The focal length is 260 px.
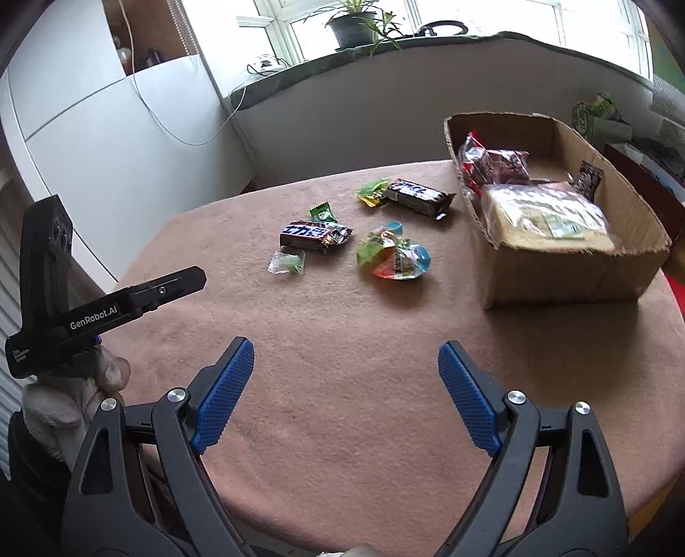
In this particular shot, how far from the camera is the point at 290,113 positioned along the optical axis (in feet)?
2.268

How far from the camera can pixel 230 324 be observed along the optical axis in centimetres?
22.6

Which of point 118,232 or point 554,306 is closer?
point 554,306

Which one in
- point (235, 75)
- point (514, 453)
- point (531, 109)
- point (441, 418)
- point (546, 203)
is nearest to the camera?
point (514, 453)

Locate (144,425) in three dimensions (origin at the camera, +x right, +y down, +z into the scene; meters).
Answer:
(-0.061, 0.047, 0.052)

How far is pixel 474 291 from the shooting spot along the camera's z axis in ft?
0.593

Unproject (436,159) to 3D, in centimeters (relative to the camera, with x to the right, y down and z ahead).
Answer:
(28.4, -34.1, 72.4)

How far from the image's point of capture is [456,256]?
209 mm

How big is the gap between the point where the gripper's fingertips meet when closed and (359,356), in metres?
0.049

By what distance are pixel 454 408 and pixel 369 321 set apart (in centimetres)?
8.7

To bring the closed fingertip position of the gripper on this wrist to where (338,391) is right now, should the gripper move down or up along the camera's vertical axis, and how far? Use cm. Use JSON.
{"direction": "down", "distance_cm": 4.1}

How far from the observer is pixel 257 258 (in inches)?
11.31

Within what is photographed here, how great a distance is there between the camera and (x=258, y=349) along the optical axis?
0.652 feet

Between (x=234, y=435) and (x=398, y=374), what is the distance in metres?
0.124

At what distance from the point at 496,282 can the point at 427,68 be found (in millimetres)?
677

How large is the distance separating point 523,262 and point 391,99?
0.681 metres

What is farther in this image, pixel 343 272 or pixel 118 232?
pixel 118 232

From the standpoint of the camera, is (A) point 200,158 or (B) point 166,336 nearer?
(B) point 166,336

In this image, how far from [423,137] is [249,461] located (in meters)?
0.810

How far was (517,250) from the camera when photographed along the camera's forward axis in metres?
0.118

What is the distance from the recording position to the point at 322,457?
0.424 feet

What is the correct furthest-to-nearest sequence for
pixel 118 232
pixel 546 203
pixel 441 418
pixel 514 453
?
1. pixel 118 232
2. pixel 546 203
3. pixel 441 418
4. pixel 514 453

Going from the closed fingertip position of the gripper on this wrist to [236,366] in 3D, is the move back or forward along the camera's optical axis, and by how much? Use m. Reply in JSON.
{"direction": "back", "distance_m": 0.038}

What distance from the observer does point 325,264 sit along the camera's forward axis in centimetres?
24.9

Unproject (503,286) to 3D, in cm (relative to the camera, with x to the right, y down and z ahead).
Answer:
(9.9, 1.0, 14.3)

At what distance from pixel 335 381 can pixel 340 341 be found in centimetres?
3.1

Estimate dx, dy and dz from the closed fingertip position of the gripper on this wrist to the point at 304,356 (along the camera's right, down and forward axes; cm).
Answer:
(-3.0, 2.6, 5.5)
